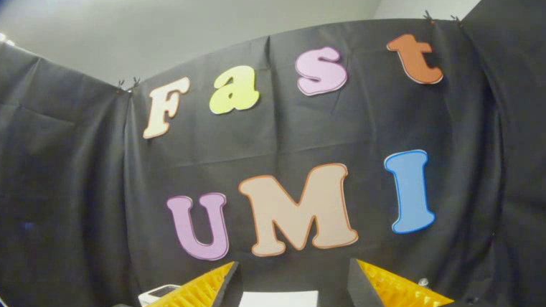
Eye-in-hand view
What's the distance from my viewpoint to pixel (x=299, y=153)?
74 cm
Can you tell me which is farther away, pixel (x=141, y=145) or pixel (x=228, y=224)?
pixel (x=141, y=145)
From pixel (x=299, y=153), how far is pixel (x=131, y=86)?
110 cm
Work out how far pixel (x=131, y=86) is from the camera's viewpoint.
113 cm
How far is pixel (x=228, y=224) to pixel (x=456, y=257)?
87 cm
Camera distance of pixel (x=456, y=257)?
56 cm
